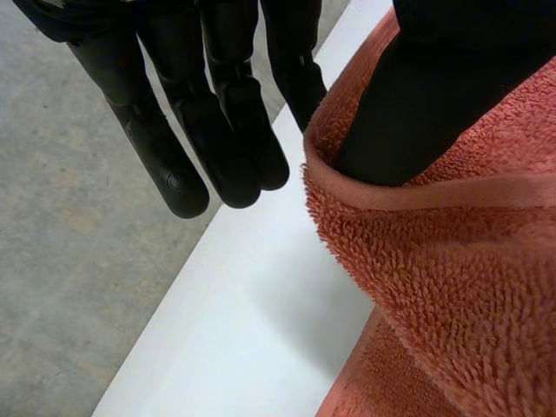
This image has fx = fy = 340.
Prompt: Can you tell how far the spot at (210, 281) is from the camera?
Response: 38.1 cm

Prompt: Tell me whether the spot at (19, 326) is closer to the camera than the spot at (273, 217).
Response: no

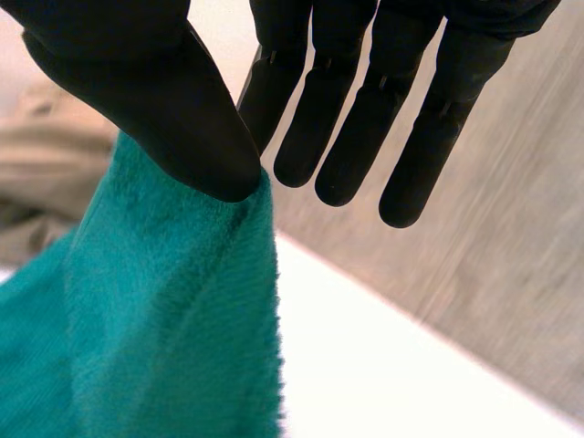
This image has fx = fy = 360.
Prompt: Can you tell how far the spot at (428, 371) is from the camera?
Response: 40.8 cm

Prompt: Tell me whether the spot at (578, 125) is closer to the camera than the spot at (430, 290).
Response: yes

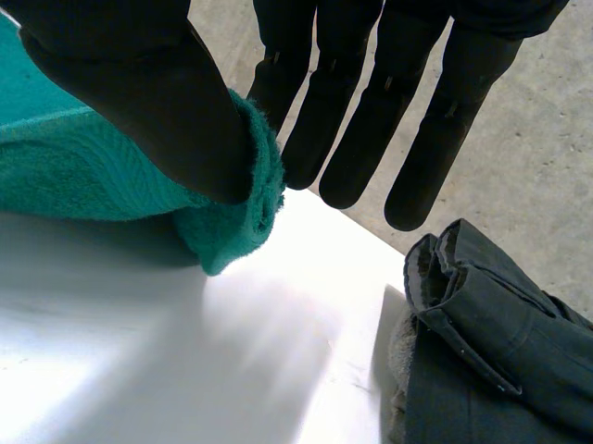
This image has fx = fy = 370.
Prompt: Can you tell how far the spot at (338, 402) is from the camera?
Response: 22.5 cm

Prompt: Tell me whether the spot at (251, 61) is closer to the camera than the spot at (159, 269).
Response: no

